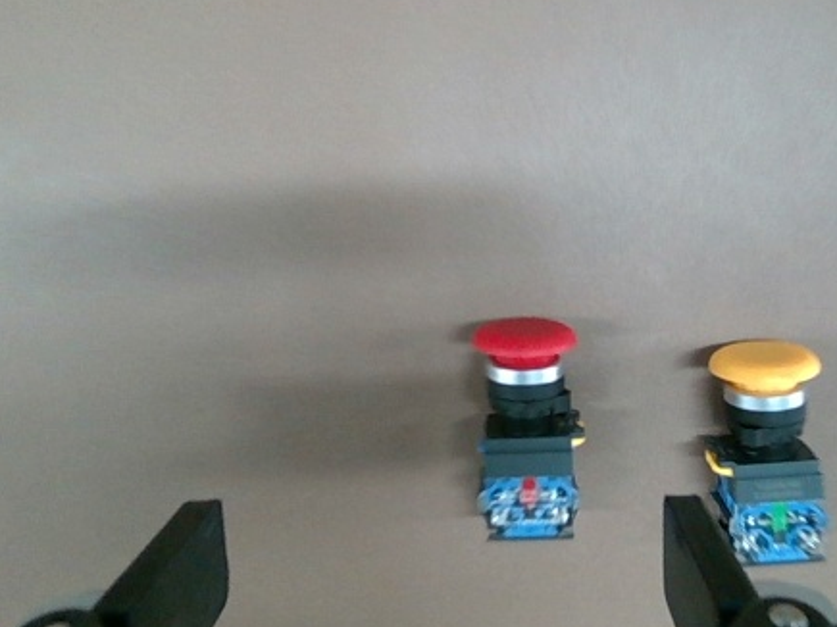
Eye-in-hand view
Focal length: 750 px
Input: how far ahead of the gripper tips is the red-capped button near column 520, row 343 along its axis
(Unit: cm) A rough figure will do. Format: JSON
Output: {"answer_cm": 11}
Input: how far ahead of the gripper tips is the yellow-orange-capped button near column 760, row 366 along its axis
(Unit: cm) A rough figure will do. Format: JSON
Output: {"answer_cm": 11}
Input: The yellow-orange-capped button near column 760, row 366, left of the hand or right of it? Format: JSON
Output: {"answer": "right"}
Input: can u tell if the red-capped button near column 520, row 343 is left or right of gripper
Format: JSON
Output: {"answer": "right"}
